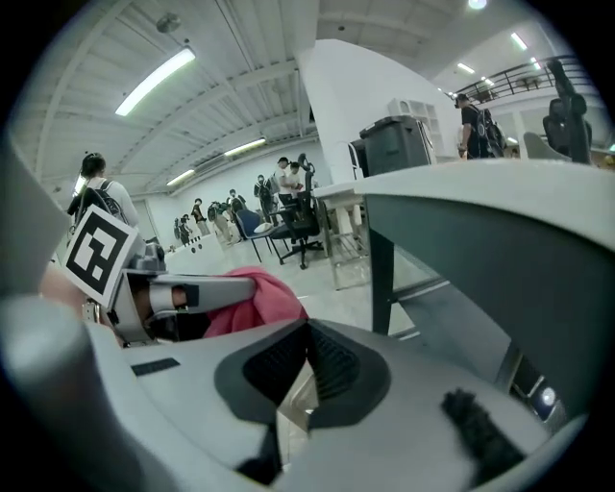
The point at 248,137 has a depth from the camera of 117.0 inches.
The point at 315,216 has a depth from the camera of 61.8 inches.
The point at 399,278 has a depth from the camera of 35.9 inches.
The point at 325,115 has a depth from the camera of 48.7 inches.
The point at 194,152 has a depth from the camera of 110.5 inches.
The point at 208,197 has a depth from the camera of 144.9 inches.
